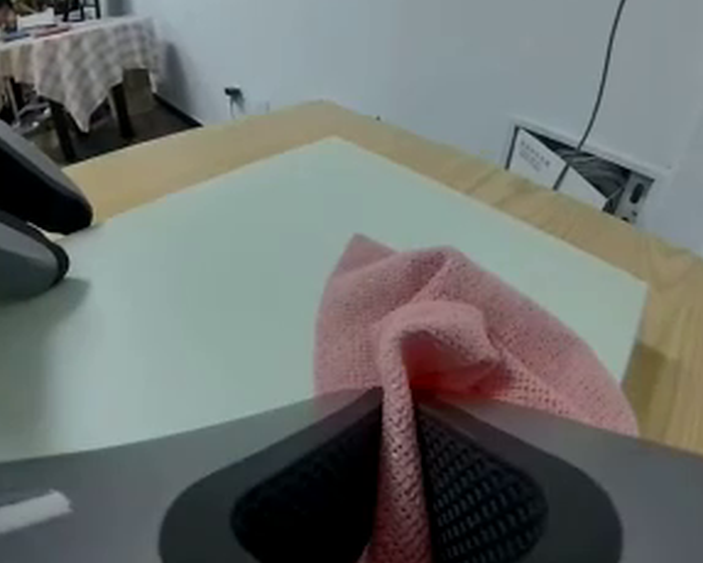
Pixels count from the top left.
Query: Is the board at (231,277) further back in the scene than the cloth at (439,326)?
1) Yes 2) No
Result: 1)
Query: Tell me the distance from the viewpoint to pixel (101,121).
1) 394.5 centimetres 2) 226.1 centimetres
Result: 2)
Query: When you look at this photo, can you tell me which of the two, pixel (194,321) or pixel (503,414), is positioned farther away from the camera that took it?
1) pixel (194,321) 2) pixel (503,414)
Result: 1)
